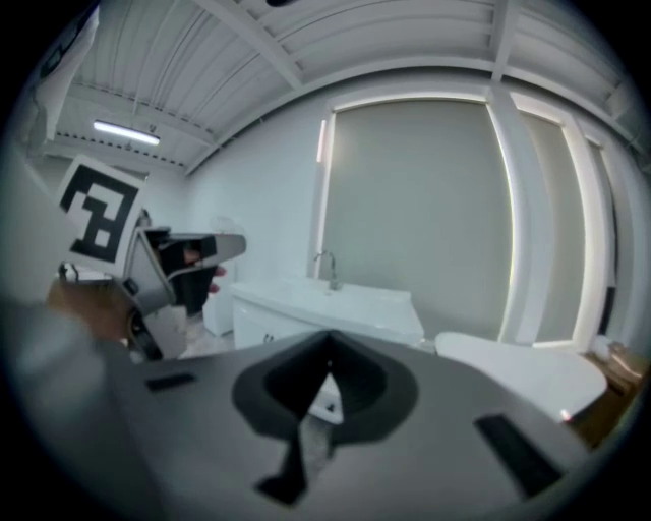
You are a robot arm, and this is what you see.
Pick the farther one: the spot at pixel (310, 292) or the spot at pixel (364, 142).
The spot at pixel (364, 142).
For the spot at pixel (294, 268) and the spot at pixel (203, 229), whose distance to the camera is larger?
The spot at pixel (203, 229).
Which one's nearer, the spot at pixel (188, 247) or the spot at pixel (381, 235)?
The spot at pixel (188, 247).
Tell me the distance from the viewpoint to the spot at pixel (449, 163). (in centimeters)
Roughly 85 cm.
Please give distance of the spot at pixel (203, 229) from the spot at pixel (294, 268). (in centimeters)
Roughly 214 cm.
How far apart, point to point, are the spot at pixel (449, 163) and the spot at pixel (381, 235), in centimeters?
Roughly 77 cm.
How long would a straight line from the spot at pixel (310, 292) to the spot at pixel (364, 142) be, in centimeters?
Roughly 132 cm.
